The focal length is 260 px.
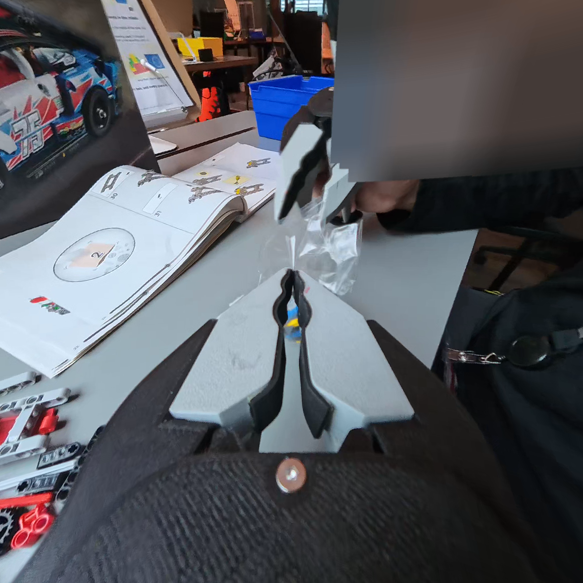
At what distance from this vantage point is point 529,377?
0.222 metres

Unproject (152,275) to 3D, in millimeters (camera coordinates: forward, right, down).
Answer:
(266, -144, -17)

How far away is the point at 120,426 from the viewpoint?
6.2 centimetres

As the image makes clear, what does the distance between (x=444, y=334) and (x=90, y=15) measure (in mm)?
577

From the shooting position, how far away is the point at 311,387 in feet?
0.232

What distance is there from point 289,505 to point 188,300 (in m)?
0.232

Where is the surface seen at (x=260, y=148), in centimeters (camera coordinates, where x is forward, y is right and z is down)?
(58.9, -7.0, -32.6)

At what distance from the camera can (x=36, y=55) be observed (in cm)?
28.5

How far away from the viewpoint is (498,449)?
0.763ft

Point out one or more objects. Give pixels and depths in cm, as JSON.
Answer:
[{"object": "open instruction book", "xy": [121, 255], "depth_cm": 28.9}, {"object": "blue bin", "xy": [279, 103], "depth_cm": 56.4}]

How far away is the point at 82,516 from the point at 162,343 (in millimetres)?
185

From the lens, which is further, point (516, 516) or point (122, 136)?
point (122, 136)

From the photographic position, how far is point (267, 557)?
4.0 cm

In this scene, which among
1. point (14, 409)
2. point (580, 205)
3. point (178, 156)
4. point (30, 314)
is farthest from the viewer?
point (178, 156)

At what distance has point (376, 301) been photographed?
0.252 metres

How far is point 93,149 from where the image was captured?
35.5 centimetres

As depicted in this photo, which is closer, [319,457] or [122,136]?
[319,457]

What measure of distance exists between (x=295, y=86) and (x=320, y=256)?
29.57 inches
